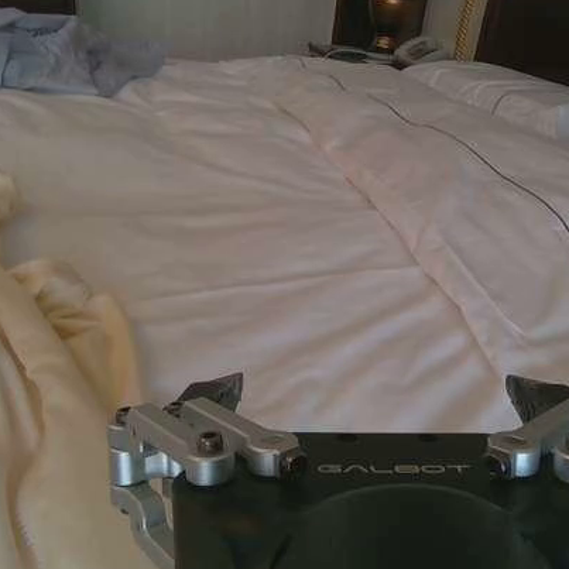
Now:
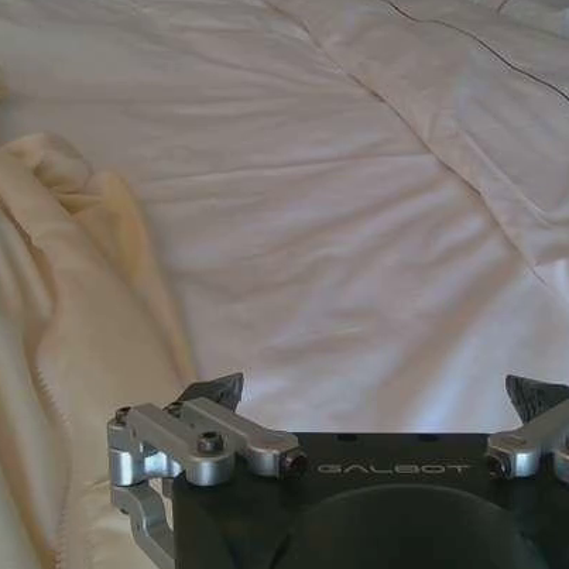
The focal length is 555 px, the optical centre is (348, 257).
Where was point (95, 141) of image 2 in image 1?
[98, 257]
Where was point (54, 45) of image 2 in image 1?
[70, 155]
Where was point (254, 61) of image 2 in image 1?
[256, 167]
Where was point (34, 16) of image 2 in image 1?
[55, 124]
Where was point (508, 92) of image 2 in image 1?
[494, 202]
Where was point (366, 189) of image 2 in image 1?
[351, 306]
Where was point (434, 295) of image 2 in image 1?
[409, 421]
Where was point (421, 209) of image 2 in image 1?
[403, 327]
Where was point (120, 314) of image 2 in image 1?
[101, 451]
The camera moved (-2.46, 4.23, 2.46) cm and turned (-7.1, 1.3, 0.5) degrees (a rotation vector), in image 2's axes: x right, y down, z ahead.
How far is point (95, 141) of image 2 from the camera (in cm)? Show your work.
Match in image 1: (98, 257)
Lens distortion: small
With the camera's turn undone = (98, 257) rotated by (7.1, -1.3, -0.5) degrees = (80, 190)
Disparity in y = 190 - 141 = 49 px
Pixels from centre = 190 - 257 = -67 px
Depth = (focal length * move down - pixels from centre * move ahead) / disparity = (555 * 4.23 - (-67) * 2.46) / 49 = (2347.65 - (-164.82)) / 49 = 2512.47 / 49 = 51.3 cm
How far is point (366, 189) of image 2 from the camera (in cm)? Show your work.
Match in image 1: (351, 306)
Lens distortion: small
With the camera's turn undone = (351, 306) rotated by (7.1, -1.3, -0.5) degrees = (339, 237)
Disparity in y = 237 - 189 = 48 px
Pixels from centre = 237 - 257 = -20 px
Depth = (focal length * move down - pixels from centre * move ahead) / disparity = (555 * 4.23 - (-20) * 2.46) / 48 = (2347.65 - (-49.2)) / 48 = 2396.85 / 48 = 49.9 cm
